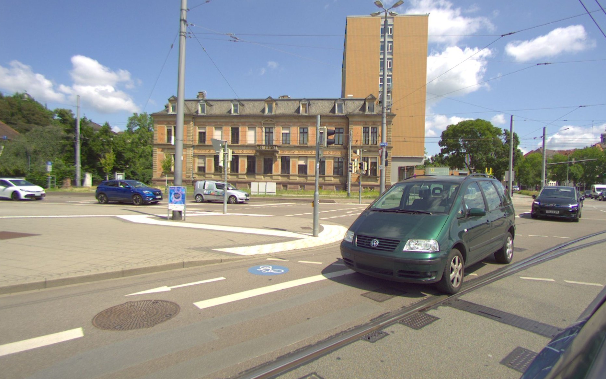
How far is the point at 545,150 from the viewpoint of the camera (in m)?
49.8

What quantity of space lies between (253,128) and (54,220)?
1528 inches

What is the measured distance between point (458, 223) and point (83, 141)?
182 ft

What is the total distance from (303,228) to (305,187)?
3609 centimetres

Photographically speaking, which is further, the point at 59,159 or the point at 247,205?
the point at 59,159

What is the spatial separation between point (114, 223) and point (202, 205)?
10.1 meters

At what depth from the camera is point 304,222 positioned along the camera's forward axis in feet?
42.3

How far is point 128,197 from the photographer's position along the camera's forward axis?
2058cm

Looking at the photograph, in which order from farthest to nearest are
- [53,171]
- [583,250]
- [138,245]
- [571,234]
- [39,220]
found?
[53,171] → [571,234] → [39,220] → [583,250] → [138,245]

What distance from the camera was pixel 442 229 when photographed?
4547 mm

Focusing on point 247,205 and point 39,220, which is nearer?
point 39,220

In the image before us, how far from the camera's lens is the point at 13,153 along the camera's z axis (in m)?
44.5

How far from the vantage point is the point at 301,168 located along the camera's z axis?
5342 centimetres

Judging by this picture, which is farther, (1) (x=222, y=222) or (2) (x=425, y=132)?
(2) (x=425, y=132)

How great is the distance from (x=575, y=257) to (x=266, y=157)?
140 feet

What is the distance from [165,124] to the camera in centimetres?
4833

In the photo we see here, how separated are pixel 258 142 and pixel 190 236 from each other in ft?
132

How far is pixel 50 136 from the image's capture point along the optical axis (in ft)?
153

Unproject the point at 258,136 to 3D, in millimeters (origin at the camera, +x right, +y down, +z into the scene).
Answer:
(-6558, -7544, 47660)

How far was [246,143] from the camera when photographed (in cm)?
4786

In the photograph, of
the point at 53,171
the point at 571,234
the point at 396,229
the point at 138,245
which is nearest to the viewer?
the point at 396,229

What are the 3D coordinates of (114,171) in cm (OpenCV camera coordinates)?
(-3190, -299, 5393)

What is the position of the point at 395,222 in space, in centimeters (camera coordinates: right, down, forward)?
(142, 48, 494)
